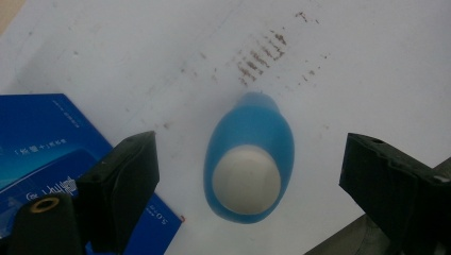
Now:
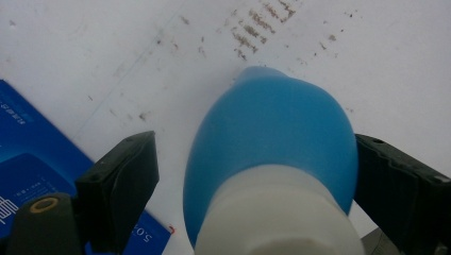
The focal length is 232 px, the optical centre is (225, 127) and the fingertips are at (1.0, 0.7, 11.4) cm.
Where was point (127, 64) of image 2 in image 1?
[157, 86]
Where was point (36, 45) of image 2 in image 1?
[91, 69]
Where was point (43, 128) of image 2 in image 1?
[90, 131]
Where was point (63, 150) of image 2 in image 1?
[104, 149]
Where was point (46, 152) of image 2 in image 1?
[93, 149]
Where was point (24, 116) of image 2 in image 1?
[79, 121]
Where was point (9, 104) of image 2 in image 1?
[68, 112]
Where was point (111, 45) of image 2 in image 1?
[146, 71]
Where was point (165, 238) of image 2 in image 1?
[177, 225]
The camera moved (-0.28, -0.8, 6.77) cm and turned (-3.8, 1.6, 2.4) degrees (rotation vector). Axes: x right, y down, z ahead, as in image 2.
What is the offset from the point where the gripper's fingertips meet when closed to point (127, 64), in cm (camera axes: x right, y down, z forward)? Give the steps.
Same point in image 1: (157, 86)
Lens distortion: small
With the camera's turn undone = (157, 86) rotated by (3.8, -1.6, -2.4) degrees = (147, 73)
Shift in x = 147 - 127 = 20 px
Pixels from centre = 147 - 225 = -78 px
Depth = (focal length * move right - pixels from centre * move ahead) / shift = (232 * (-0.28) - (-78) * 6.77) / 20 = (-64.96 - (-528.06)) / 20 = 463.1 / 20 = 23.2 cm
Right of the camera ~ -9.9 cm
Down from the camera ~ -6.4 cm
Offset = (right, down, depth) - fingertips = (-9.9, -6.4, 23.2) - (1.0, 0.7, 11.4) = (-10.9, -7.1, 11.8) cm
Would the fingertips close on that exact spot? no
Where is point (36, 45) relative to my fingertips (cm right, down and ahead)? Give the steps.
Same point in image 1: (91, 69)
Lens distortion: small
With the camera's turn undone = (91, 69) rotated by (3.8, -1.6, -2.4) degrees = (77, 57)
Shift in x = 77 - 36 = 41 px
Pixels from centre = 77 - 225 = -148 px
Depth = (focal length * move right - pixels from centre * move ahead) / shift = (232 * (-0.28) - (-148) * 6.77) / 41 = (-64.96 - (-1001.96)) / 41 = 937 / 41 = 22.9 cm
Right of the camera ~ -18.9 cm
Down from the camera ~ -8.2 cm
Offset = (right, down, depth) - fingertips = (-18.9, -8.2, 22.9) - (1.0, 0.7, 11.4) = (-19.9, -8.9, 11.5) cm
Would the fingertips close on that exact spot? no
